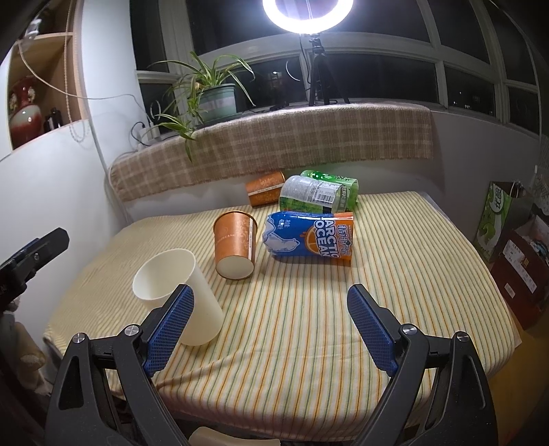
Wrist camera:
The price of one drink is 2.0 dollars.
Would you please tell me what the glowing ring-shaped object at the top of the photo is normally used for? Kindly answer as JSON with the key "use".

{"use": "lighting"}

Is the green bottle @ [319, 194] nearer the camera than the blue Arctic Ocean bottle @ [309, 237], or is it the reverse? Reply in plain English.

The blue Arctic Ocean bottle sits closer.

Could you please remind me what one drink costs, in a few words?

2.0 dollars

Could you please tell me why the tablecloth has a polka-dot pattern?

The tablecloth actually has stripes rather than polka dots.

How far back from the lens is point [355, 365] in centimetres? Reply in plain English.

The depth is 15.8 centimeters.

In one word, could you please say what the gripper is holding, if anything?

Nothing

